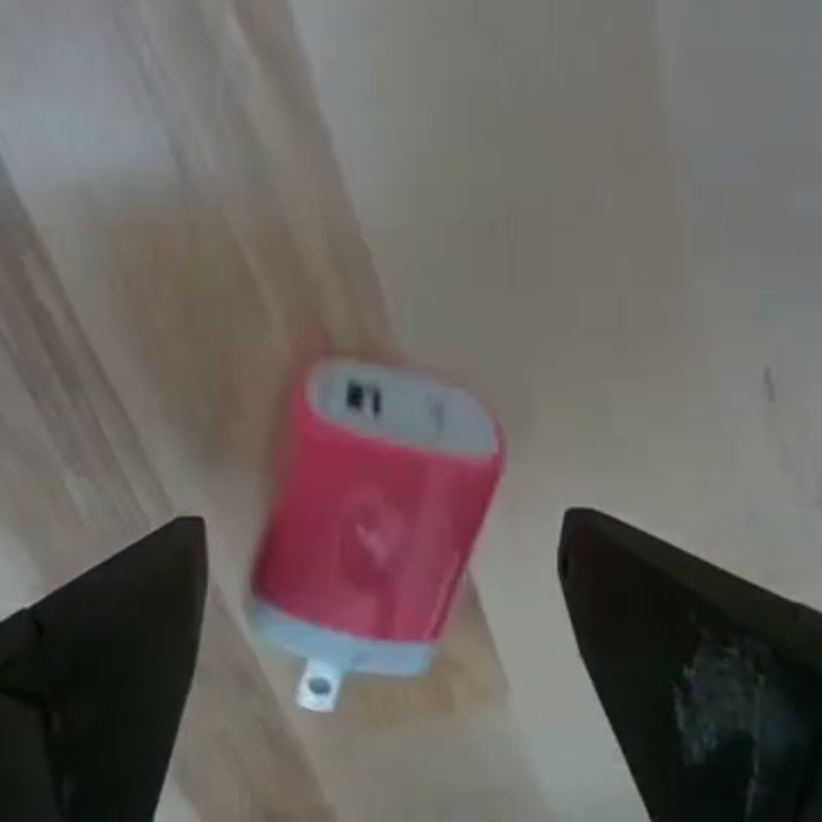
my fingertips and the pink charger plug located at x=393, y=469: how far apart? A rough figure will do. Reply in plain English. 2 centimeters from the fingertips.
